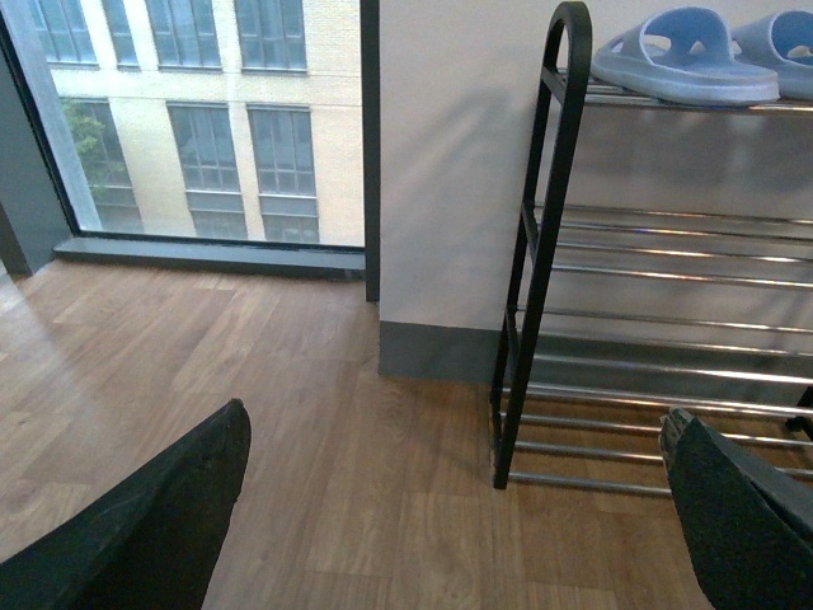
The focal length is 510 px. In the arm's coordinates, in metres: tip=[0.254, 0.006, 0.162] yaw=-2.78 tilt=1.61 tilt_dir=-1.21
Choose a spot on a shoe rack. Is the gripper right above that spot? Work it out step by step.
Shoe rack: pixel (540, 254)
Where the gripper would land: below the image
Gap right in the image ≈ 0.121 m
Gap up in the image ≈ 0.369 m
Image right, in the arm's axes = (cos(yaw), sin(yaw)) = (cos(-2.78), sin(-2.78)) = (-0.935, -0.354)
Image up, in the arm's axes = (-sin(yaw), cos(yaw)) = (0.354, -0.935)
Move = gap right × image right + gap up × image up = 0.121 × (-0.935, -0.354) + 0.369 × (0.354, -0.935) = (0.017, -0.388) m
New position = tip + move = (0.254, 0.006) + (0.017, -0.388) = (0.271, -0.382) m
Distance to move = √(0.017² + (-0.388)²) = 0.388 m
Lined up (within 0.02 m)? 0.388 ≥ 0.02, so no
